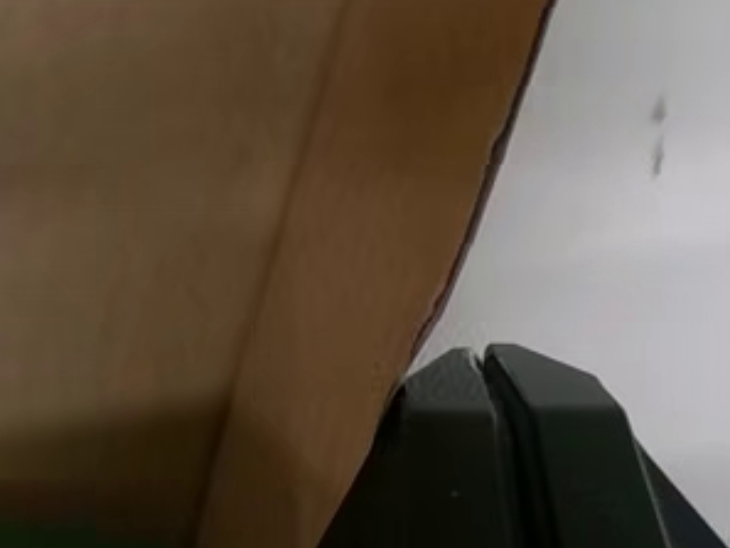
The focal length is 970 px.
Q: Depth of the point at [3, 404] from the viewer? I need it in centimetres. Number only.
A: 11.7
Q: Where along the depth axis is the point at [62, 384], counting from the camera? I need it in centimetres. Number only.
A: 11.8
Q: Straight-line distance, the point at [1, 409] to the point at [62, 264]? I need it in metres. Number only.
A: 0.019
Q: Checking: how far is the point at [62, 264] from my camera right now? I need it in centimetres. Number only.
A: 11.7
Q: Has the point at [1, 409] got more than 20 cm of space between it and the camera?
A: no
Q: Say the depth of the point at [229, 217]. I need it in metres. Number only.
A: 0.121
